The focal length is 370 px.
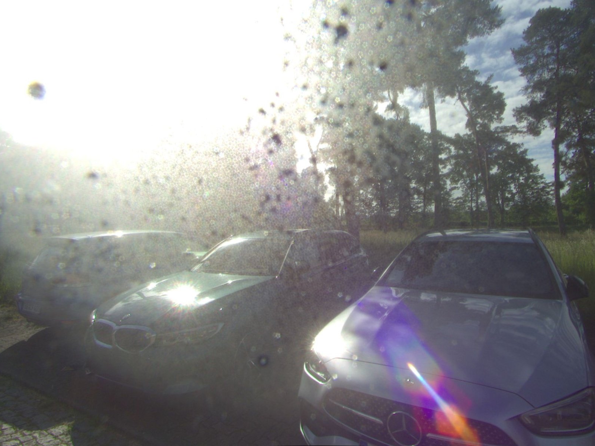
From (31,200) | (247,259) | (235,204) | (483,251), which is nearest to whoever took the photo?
(483,251)

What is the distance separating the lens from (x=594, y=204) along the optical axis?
126ft

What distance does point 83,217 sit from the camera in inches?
2257

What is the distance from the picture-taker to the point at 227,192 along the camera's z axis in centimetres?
2646

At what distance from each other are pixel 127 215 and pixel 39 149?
41.7m

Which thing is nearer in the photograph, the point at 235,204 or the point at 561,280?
the point at 561,280

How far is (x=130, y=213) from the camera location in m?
61.0

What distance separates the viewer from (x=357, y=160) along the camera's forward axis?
10006 millimetres

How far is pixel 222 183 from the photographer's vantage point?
25.4 metres

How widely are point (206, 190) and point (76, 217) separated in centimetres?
4172

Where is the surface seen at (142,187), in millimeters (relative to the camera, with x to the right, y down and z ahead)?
(-11700, -2597, 28426)

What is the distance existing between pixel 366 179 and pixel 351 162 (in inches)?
129

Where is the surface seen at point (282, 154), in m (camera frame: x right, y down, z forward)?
(-0.93, -4.21, 23.46)

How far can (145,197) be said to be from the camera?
31.6 m

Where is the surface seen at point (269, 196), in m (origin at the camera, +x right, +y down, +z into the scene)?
(-1.94, -1.80, 25.66)

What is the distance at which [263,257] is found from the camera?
5.72 m

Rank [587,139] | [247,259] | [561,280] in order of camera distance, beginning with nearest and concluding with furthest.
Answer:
[561,280] → [247,259] → [587,139]

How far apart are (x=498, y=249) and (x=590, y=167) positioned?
48.1m

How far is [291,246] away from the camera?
4561 millimetres

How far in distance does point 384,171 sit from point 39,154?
42320 mm

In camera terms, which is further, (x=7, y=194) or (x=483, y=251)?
(x=7, y=194)

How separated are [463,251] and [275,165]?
2053 centimetres

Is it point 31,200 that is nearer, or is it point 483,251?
point 483,251
